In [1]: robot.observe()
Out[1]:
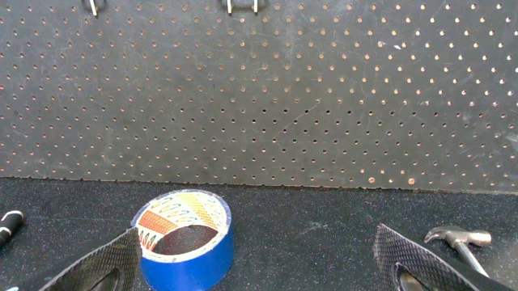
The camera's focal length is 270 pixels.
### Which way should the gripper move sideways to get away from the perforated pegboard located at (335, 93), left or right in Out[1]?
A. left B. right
A.

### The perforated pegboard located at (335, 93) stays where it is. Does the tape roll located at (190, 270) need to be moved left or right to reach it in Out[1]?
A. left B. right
B.

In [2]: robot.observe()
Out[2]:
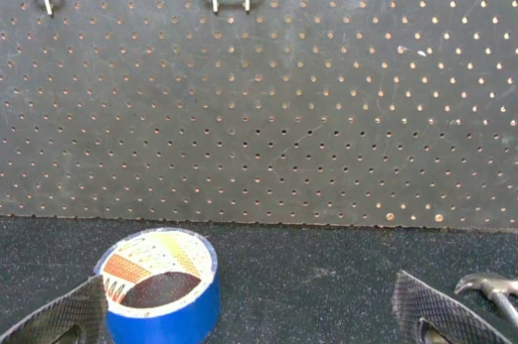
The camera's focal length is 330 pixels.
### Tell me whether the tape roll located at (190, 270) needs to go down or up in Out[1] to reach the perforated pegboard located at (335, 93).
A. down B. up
B.

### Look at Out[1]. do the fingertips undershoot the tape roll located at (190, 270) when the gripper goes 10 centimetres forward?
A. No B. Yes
A.

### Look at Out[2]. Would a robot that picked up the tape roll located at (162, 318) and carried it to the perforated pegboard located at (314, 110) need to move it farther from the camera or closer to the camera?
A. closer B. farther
B.

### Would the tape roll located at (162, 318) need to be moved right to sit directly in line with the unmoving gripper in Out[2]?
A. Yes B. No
A.

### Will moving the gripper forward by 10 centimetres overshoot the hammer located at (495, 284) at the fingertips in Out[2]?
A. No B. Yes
A.

